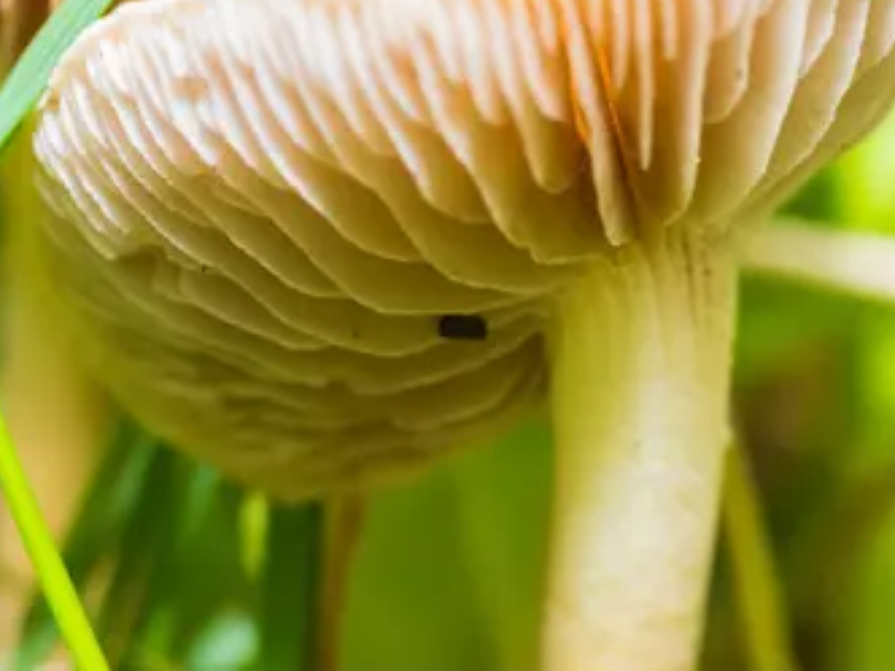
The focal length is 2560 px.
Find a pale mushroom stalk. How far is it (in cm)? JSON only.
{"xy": [640, 451], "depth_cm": 10.1}
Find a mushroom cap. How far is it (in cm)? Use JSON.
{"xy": [502, 117], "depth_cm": 8.9}
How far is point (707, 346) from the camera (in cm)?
10.2
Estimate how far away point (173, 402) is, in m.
0.11
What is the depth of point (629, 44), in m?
0.09
